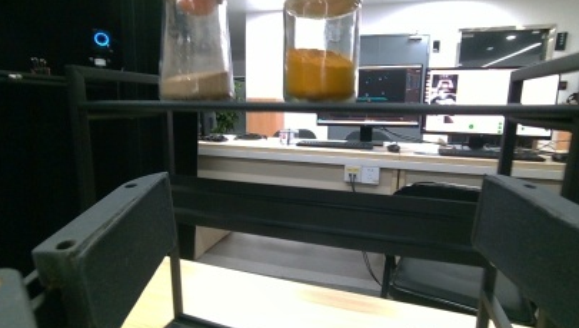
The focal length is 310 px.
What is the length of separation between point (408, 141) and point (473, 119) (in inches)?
15.43

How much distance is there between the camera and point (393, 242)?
1.002 ft

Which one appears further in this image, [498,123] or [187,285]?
[498,123]

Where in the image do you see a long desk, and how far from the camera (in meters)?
(292, 153), 1.648 meters

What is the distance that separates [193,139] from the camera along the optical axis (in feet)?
4.935

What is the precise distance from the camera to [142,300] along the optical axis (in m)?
0.502

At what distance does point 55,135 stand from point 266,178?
96.9 centimetres

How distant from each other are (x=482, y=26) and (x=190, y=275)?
11.578 feet

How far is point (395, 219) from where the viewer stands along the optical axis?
0.301 m

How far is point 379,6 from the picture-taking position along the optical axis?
129.53 inches

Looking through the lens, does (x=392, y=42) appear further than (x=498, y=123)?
Yes

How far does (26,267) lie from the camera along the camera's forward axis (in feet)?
4.045

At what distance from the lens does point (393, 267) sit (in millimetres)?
1163

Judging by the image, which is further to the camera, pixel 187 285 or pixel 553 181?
pixel 553 181

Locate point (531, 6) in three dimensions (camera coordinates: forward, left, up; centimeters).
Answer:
(285.2, -226.3, 147.4)

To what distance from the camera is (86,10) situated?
1359 millimetres

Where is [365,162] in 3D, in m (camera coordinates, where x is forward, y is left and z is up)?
(1.529, -0.373, 0.007)

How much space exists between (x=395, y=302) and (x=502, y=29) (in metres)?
3.413
